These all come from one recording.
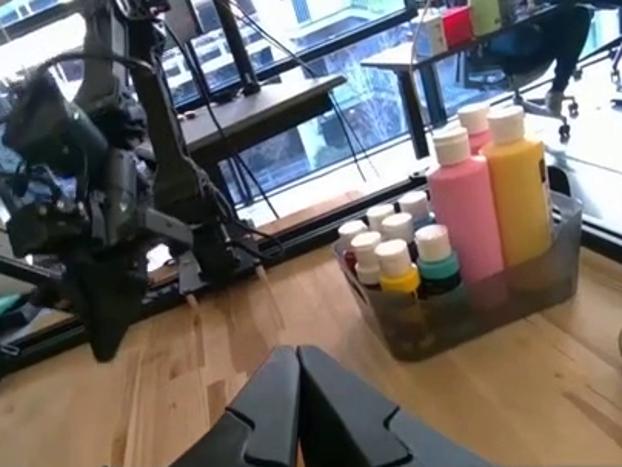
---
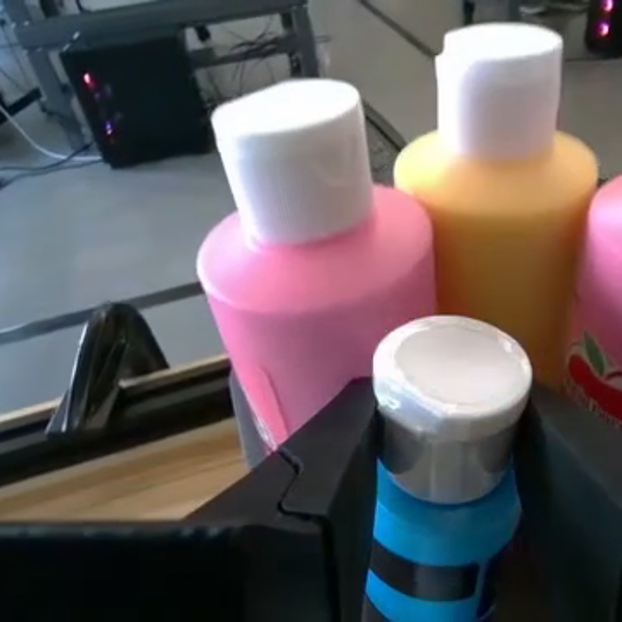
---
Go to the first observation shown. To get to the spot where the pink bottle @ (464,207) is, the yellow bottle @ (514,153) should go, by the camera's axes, 4 cm left, 4 cm down and 1 cm forward.
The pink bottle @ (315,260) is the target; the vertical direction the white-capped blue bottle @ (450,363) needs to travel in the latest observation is up.
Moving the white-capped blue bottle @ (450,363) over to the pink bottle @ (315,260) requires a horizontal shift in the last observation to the left.
